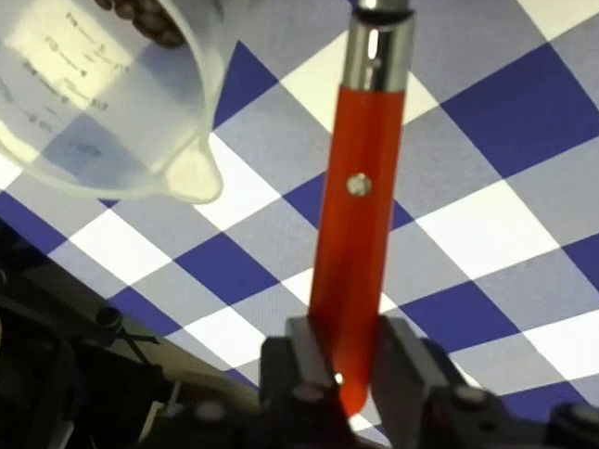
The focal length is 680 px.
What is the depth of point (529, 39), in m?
0.229
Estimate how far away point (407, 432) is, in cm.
13.9
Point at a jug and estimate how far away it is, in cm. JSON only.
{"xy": [90, 132], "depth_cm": 21.0}
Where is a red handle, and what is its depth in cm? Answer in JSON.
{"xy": [365, 141], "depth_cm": 14.6}
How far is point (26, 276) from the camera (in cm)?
176.6
